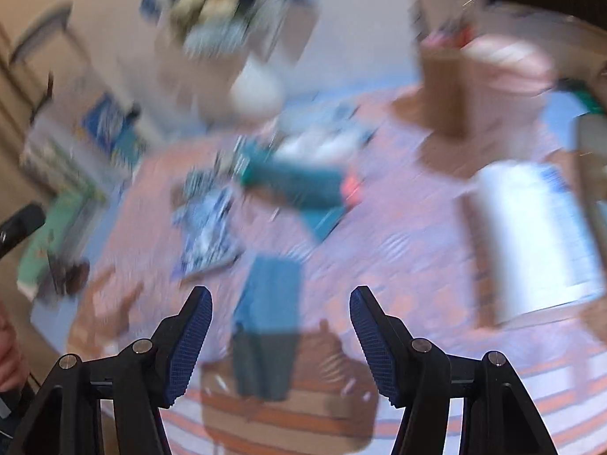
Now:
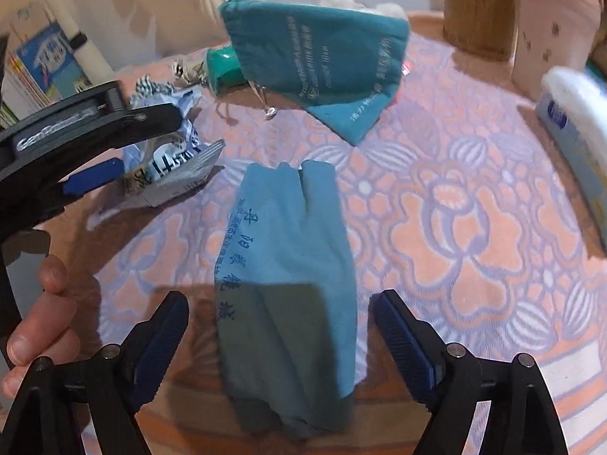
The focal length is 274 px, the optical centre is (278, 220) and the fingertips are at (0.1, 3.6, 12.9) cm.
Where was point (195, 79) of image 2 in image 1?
[230, 171]
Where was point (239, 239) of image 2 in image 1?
[247, 300]
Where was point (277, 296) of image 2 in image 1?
[265, 340]
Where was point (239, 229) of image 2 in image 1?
[247, 294]
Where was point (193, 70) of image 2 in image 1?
[228, 164]
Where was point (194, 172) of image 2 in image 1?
[225, 260]
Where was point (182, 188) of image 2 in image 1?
[219, 267]
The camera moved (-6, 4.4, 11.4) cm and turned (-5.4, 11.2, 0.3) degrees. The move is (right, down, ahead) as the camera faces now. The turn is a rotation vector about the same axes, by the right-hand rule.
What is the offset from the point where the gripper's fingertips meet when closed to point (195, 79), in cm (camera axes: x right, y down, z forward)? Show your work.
Match in image 1: (230, 171)
Lens distortion: too large to triangulate
Depth by eye ≈ 25.6 cm
Right of the camera ≈ -8.9 cm
Down from the camera ≈ -15.1 cm
From the fingertips = (right, down, depth) - fingertips = (-8.9, -15.1, 25.6) - (0.1, 3.6, 12.9) = (-9.0, -18.7, 12.7) cm
Would the fingertips close on that exact spot? no
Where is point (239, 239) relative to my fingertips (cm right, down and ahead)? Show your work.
Match in image 1: (247, 300)
Lens distortion: small
Corrected for the turn = (247, 300) rotated by (5.4, -11.2, -0.3) degrees = (193, 276)
Parallax in x = 193 - 239 = -46 px
Pixels from centre = 193 - 278 = -85 px
Depth = (focal length × move right - pixels from centre × move ahead) / parallax = (274 × (-6) - (-85) × 11.4) / (-46) = (-1644 - (-969)) / (-46) = -675 / (-46) = 14.7 cm
Right of the camera = (x - centre x) × depth / focal length = (239 - 278) × 14.7 / 274 = -2.1 cm
Down from the camera = (y - centre y) × depth / focal length = (239 - 220) × 14.7 / 274 = 1.0 cm
From the fingertips = (right, down, depth) - fingertips = (-2.1, 1.0, 14.7) - (0.1, 3.6, 12.9) = (-2.2, -2.6, 1.8) cm
Would the fingertips close on that exact spot? no
